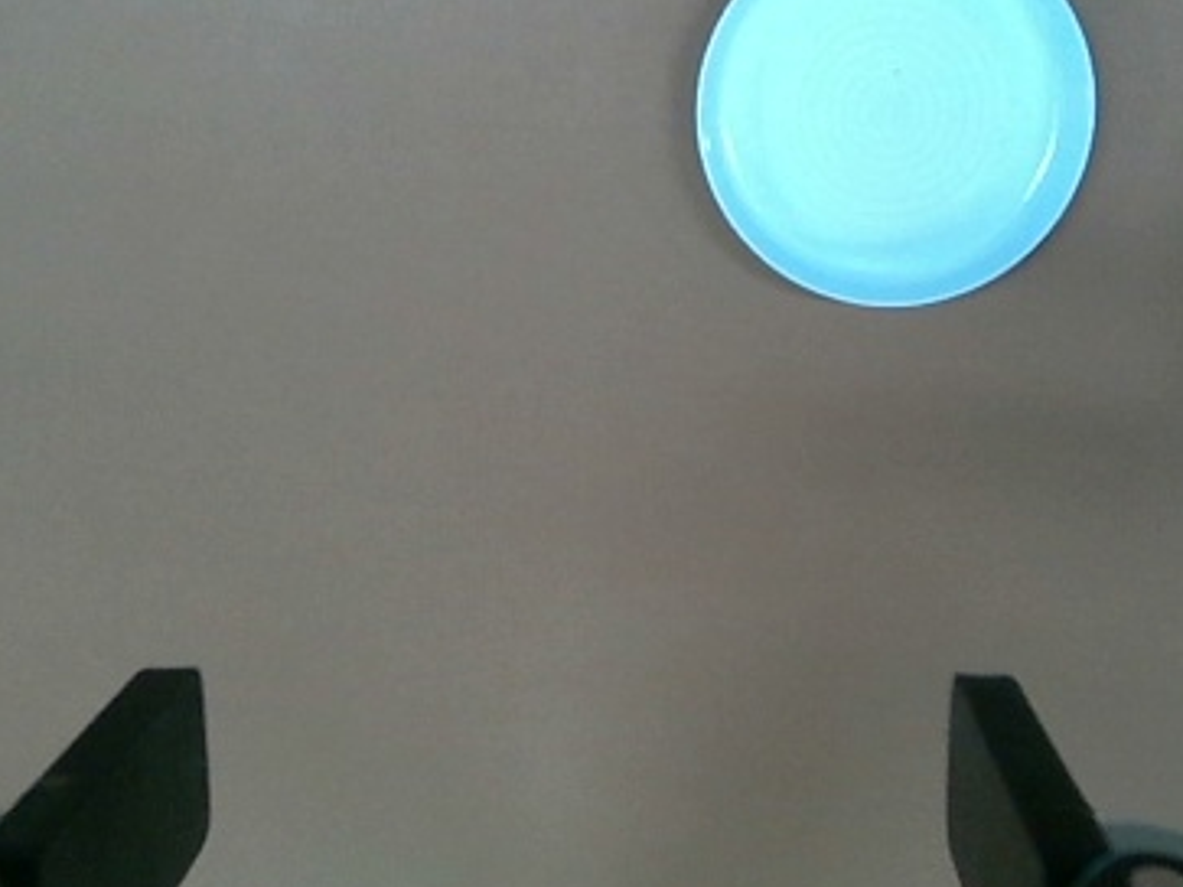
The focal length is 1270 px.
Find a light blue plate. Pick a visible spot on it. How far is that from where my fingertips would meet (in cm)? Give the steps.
Where the fingertips would meet: pixel (576, 746), depth ≈ 16.4 cm
Light blue plate: pixel (894, 92), depth ≈ 60.5 cm
Forward = object depth - fingertip depth = 60.5 - 16.4 = 44.1 cm
Right of the fingertips ≈ 12.5 cm
Down from the fingertips ≈ -14.6 cm
Straight-line distance = √(forward² + right² + down²) = √(44.1² + 12.5² + (-14.6)²) = 48.1 cm
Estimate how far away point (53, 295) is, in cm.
65.6
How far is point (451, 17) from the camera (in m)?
0.619
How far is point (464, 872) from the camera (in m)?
0.695
